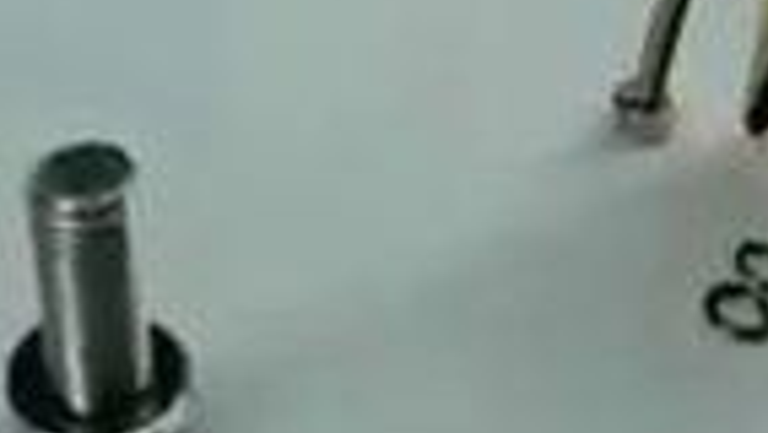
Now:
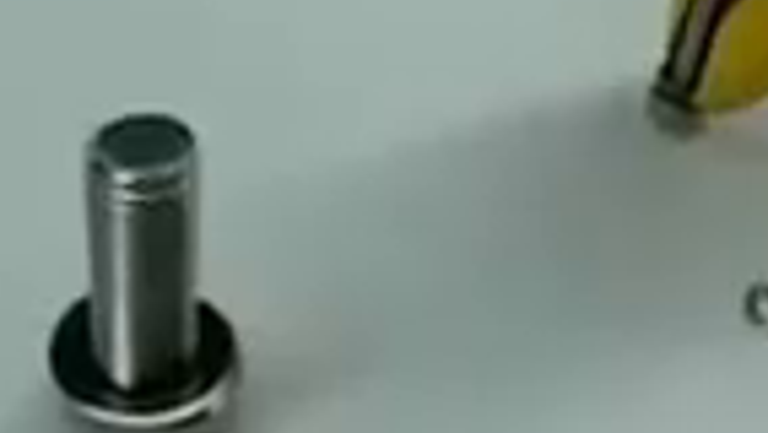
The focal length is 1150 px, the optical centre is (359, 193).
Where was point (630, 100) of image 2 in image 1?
[597, 114]
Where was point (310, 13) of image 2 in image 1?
[264, 32]
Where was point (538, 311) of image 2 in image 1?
[495, 321]
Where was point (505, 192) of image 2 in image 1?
[461, 203]
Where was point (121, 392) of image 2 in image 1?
[79, 419]
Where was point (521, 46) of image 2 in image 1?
[476, 56]
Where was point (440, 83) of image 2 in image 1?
[394, 97]
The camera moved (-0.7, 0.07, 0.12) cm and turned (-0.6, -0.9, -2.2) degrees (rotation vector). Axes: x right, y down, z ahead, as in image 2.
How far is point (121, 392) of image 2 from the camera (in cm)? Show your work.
Match in image 1: (79, 419)
Lens distortion: too large to triangulate
Estimated depth ≈ 20.8 cm
